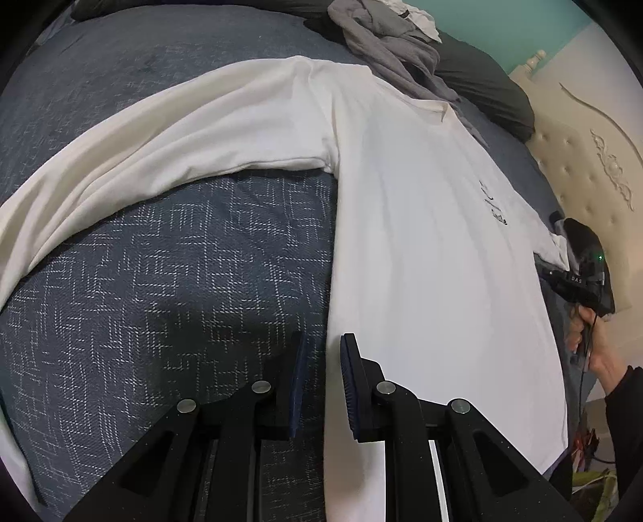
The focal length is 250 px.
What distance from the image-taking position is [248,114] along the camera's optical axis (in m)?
0.145

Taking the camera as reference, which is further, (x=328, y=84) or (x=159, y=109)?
(x=328, y=84)

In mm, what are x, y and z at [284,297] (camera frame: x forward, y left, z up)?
(124, 20, -15)

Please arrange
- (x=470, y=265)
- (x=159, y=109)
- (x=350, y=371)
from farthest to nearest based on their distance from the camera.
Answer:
(x=470, y=265), (x=159, y=109), (x=350, y=371)

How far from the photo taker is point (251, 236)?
12.7 centimetres

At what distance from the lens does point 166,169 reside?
10.9 centimetres

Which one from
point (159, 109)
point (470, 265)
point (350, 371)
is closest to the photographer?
point (350, 371)

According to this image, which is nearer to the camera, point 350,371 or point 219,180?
point 350,371

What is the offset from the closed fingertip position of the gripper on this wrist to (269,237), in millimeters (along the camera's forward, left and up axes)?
(1, 30, 52)

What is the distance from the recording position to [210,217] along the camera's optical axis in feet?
0.395

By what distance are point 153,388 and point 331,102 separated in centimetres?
26.4

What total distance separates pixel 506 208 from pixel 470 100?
636mm

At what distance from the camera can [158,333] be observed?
9.0 centimetres

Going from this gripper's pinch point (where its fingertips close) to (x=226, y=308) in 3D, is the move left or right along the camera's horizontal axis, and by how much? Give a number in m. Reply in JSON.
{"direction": "left", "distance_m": 0.046}

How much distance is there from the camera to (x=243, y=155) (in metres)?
0.135

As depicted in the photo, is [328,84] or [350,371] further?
[328,84]

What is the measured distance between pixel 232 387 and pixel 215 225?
82 millimetres

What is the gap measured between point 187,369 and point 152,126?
5.86 inches

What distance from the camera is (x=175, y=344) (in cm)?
9.2

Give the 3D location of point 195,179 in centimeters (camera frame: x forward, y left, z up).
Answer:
(12.3, 7.5, 5.2)

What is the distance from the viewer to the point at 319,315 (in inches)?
5.10

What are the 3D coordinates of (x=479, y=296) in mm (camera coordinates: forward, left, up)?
(197, -145, -26)

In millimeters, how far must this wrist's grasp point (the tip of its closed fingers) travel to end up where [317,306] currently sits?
15

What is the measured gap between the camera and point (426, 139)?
270mm

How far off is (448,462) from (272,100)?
23.8 cm

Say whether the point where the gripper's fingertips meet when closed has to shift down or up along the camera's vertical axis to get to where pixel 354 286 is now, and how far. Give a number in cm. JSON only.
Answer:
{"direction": "up", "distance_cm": 2.4}

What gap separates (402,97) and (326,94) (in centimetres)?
18.0
